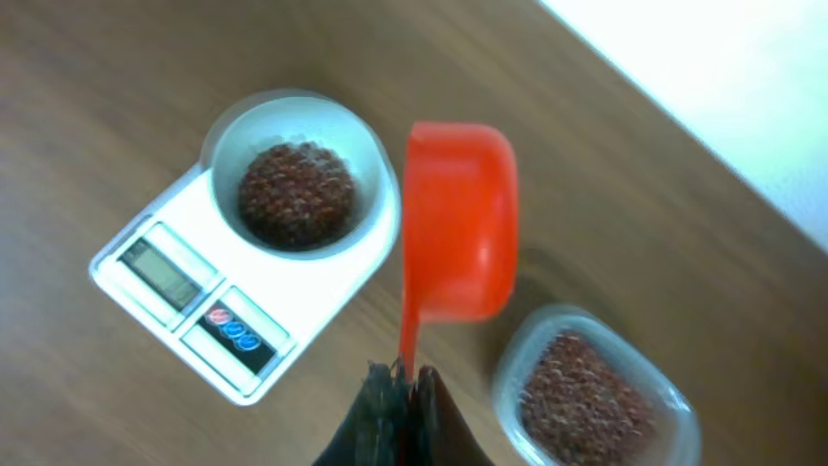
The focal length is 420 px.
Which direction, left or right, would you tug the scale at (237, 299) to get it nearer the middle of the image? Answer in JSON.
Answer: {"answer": "right"}
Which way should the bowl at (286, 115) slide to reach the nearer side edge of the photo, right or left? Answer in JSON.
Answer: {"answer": "left"}
